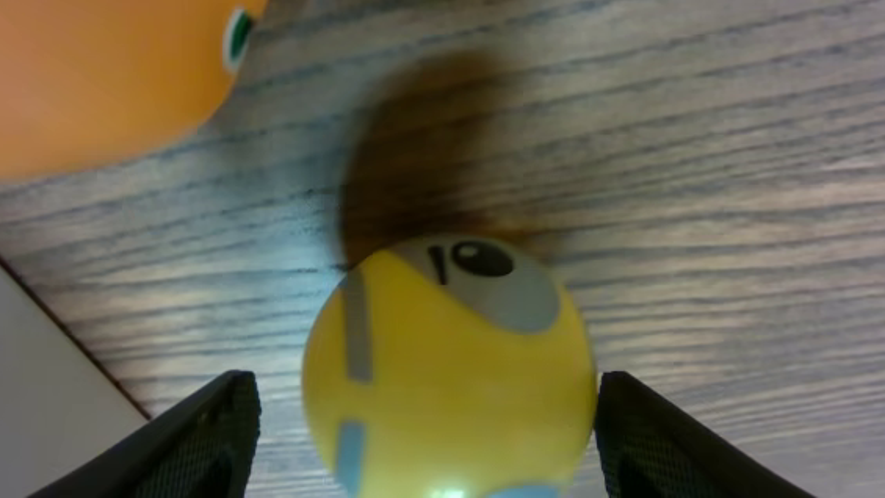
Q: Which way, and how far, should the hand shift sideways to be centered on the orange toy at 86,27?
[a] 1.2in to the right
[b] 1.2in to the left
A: [b] 1.2in to the left
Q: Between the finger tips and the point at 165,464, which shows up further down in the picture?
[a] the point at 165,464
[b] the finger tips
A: [a] the point at 165,464
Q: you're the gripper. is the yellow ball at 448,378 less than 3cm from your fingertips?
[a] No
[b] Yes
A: [b] Yes
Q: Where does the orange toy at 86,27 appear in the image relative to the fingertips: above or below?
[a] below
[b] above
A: [b] above
